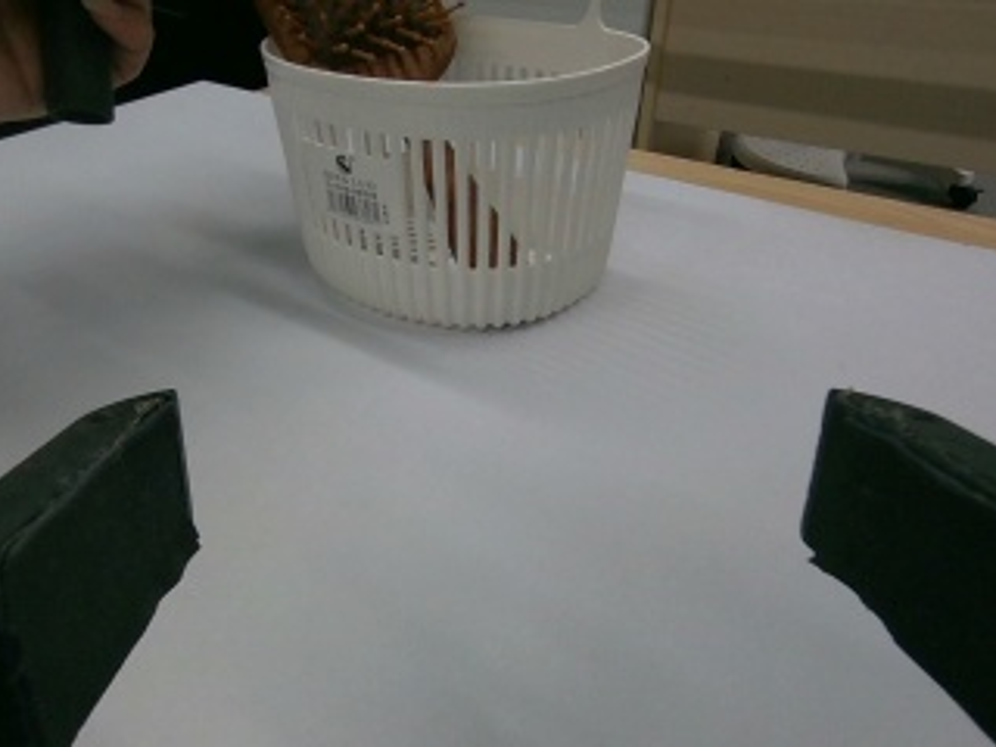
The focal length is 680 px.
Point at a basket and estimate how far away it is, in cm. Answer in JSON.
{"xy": [465, 172], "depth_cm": 24.3}
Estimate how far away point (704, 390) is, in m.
0.25
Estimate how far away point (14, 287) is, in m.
0.33
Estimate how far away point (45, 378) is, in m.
0.27
